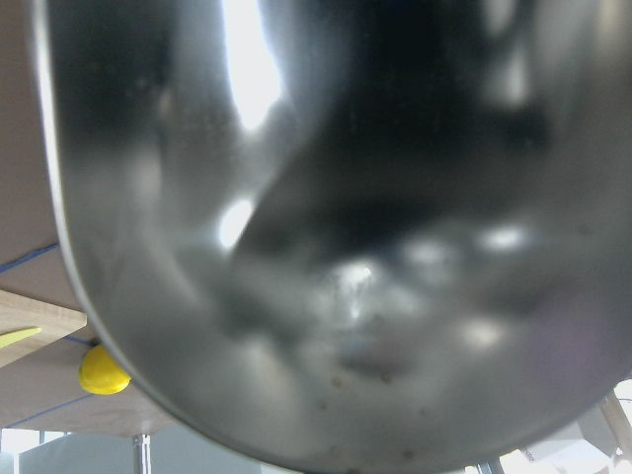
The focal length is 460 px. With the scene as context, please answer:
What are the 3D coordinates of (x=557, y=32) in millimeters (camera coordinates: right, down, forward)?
(57, -49, 109)

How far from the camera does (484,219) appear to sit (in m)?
0.12

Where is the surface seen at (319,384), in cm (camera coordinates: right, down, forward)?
(0.0, 3.3, 10.1)

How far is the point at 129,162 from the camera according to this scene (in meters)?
0.09

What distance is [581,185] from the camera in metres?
0.11

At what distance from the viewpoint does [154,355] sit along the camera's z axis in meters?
0.09

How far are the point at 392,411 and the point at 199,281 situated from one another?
5.1 cm

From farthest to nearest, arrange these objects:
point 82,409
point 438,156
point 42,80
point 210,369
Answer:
point 82,409 → point 438,156 → point 210,369 → point 42,80

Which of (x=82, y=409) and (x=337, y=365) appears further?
(x=82, y=409)

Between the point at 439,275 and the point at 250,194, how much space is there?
5.4 cm

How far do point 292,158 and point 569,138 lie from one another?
6.8cm

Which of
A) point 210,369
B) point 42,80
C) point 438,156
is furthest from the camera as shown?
point 438,156

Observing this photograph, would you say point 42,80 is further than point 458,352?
No

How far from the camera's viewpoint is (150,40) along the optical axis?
8.5cm

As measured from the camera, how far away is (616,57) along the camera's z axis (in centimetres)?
10.5

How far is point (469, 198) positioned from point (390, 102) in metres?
0.03

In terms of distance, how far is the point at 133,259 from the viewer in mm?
88

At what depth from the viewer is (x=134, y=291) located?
0.09 metres

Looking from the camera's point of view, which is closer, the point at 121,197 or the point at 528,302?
the point at 121,197

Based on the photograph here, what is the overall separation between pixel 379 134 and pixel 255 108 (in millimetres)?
31

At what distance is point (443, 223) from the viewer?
121 millimetres

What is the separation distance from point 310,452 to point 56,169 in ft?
0.23

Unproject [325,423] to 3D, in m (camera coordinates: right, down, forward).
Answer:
(0.002, 0.040, 0.097)
